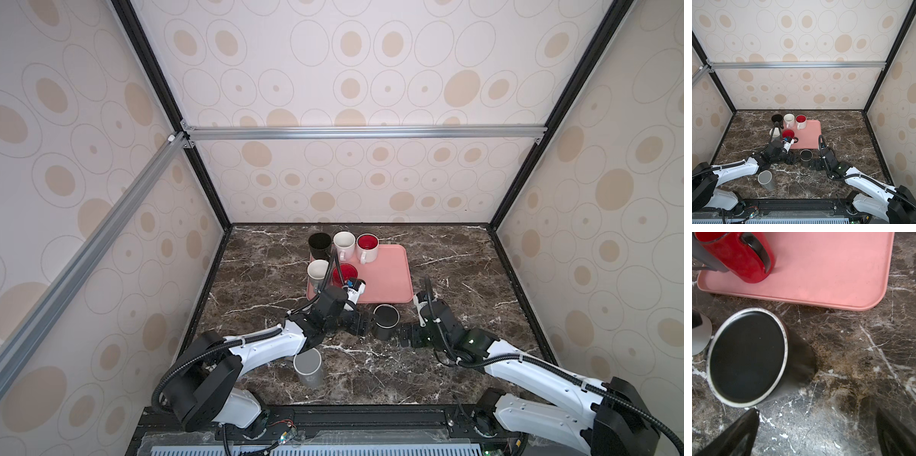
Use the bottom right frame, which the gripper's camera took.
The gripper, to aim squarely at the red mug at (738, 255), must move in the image up.
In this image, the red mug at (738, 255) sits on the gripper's left.
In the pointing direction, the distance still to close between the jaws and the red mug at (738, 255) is 0.16 m.
